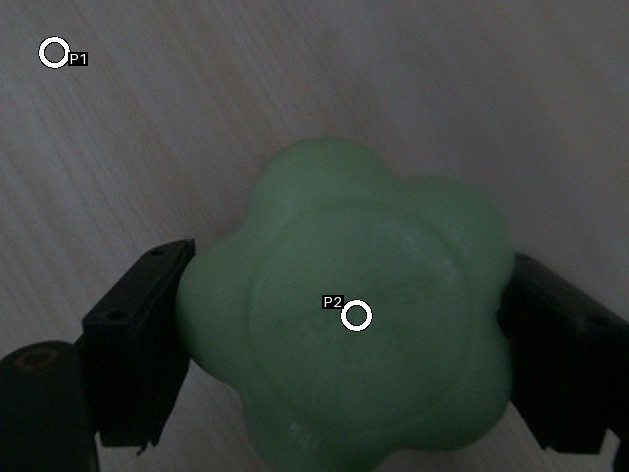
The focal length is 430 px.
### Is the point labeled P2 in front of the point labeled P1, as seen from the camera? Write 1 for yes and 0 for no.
1

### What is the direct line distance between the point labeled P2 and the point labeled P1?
roughly 115 millimetres

